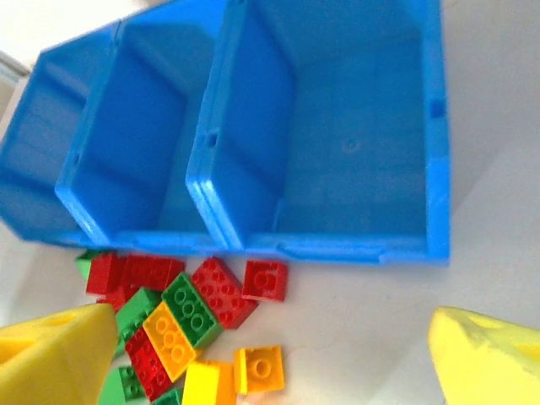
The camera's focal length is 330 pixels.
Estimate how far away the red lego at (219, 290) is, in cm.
30.2
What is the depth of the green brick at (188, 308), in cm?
31.1
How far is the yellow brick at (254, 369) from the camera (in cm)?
26.0
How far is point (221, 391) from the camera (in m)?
0.258
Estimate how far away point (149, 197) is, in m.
0.364
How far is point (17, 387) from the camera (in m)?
0.060
